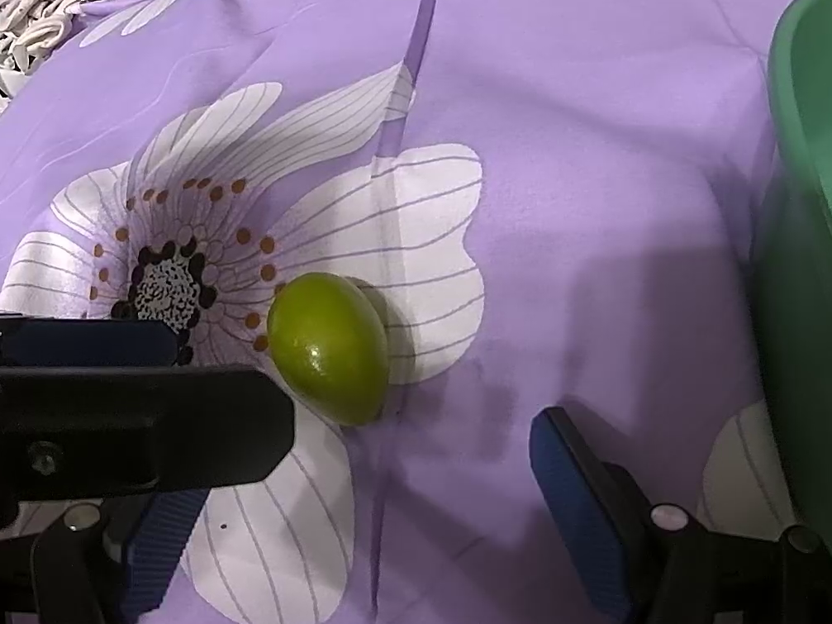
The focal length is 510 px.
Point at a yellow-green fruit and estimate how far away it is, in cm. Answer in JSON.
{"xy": [325, 334], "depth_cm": 13.4}
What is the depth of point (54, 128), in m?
0.329
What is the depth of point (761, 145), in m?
0.141
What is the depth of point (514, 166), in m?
0.141
